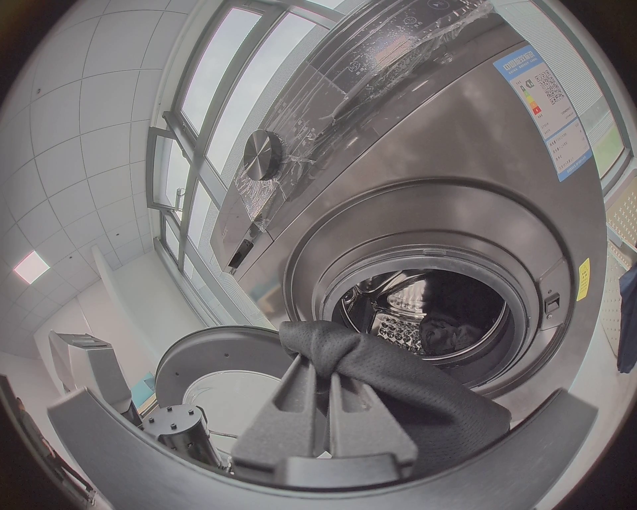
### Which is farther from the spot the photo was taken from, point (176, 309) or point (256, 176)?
Point (176, 309) is the farther one.

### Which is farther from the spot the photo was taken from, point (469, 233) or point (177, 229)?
Point (177, 229) is the farther one.

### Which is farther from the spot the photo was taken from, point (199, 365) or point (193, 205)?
Point (193, 205) is the farther one.

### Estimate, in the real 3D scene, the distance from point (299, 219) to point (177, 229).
Around 3.119 m.

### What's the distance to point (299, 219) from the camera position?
Estimated at 0.201 m.

